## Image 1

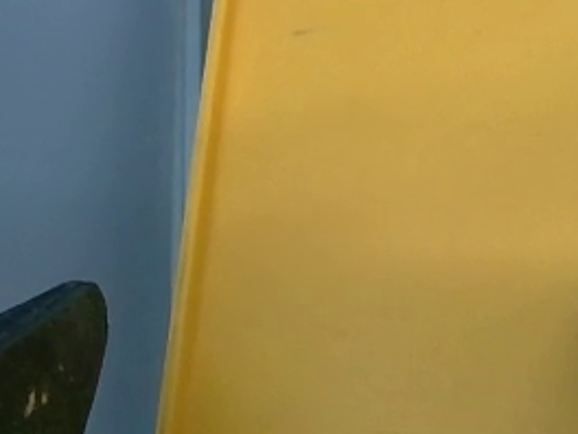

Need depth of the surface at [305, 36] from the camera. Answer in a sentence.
The estimated depth of the surface at [305, 36] from the camera is 185 mm.
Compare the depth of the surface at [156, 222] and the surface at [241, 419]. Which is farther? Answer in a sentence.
Between the surface at [156, 222] and the surface at [241, 419], the object deeper in the scene is the surface at [156, 222].
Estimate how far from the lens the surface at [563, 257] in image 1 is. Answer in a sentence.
The estimated depth of the surface at [563, 257] in image 1 from the camera is 154 mm.
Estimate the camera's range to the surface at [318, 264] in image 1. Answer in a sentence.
The distance from the camera to the surface at [318, 264] in image 1 comes out to 167 mm.
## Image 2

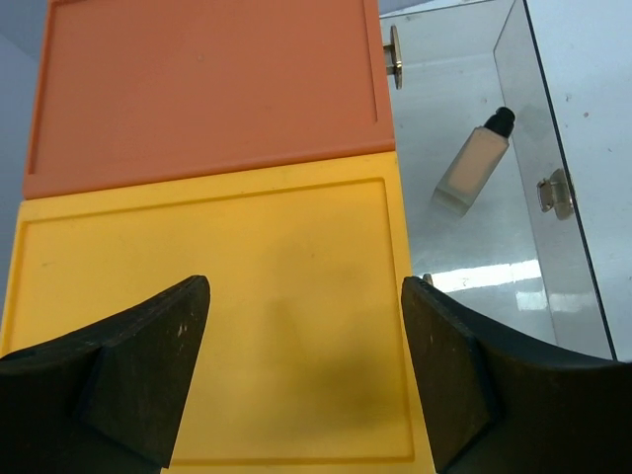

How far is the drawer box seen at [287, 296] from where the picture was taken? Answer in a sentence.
The drawer box seen at [287, 296] sits 199 mm from the camera.
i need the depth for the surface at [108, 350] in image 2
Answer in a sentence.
The image puts the surface at [108, 350] in image 2 at a depth of 80 mm.
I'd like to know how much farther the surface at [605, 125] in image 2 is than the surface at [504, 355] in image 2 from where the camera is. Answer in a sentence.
The extra depth of the surface at [605, 125] in image 2 over the surface at [504, 355] in image 2 is 341 mm.
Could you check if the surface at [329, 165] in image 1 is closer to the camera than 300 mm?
yes
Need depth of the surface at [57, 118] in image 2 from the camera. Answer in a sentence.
The camera is separated from the surface at [57, 118] in image 2 by 251 mm.
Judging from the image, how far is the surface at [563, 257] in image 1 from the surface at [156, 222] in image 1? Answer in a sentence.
The surface at [563, 257] in image 1 and the surface at [156, 222] in image 1 are 337 mm apart.
